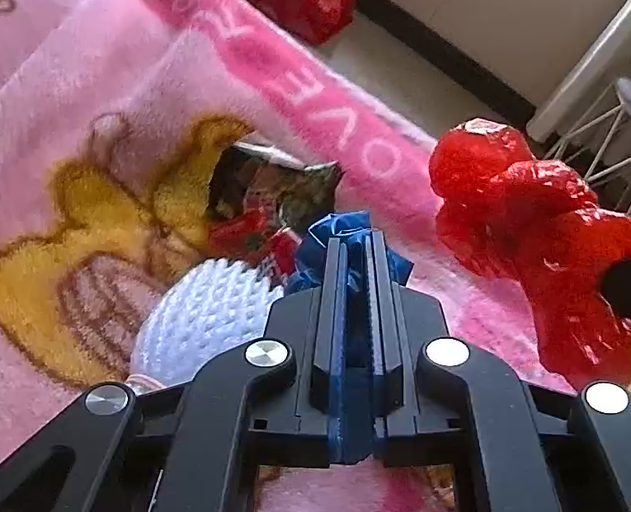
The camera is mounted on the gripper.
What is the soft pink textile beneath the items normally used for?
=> A blanket is normally used to keep a person warm, particularly while resting or sleeping.
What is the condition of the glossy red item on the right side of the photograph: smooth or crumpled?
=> Crumpled
How far does the camera sit from the dark snack wrapper at 276,188 (mm)? Answer in a sentence.
=> The depth is 281 mm.
Is the crumpled red plastic bag at 520,221 in excess of 100 mm from the lens? True or false?
=> true
Between pixel 302,79 and the dark snack wrapper at 276,188, how far is it (mm)? Tell me briefly.
=> Roughly 120 mm in a straight line.
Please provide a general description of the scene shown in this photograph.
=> A black two-fingered gripper is positioned above a pink, patterned fleece blanket, with a crumpled blue item between its fingers. Around it lie a white textured item, a dark shiny wrapper and a crumpled, glossy red item. A pale floor and a light-coloured wall with a dark base are visible in the background.
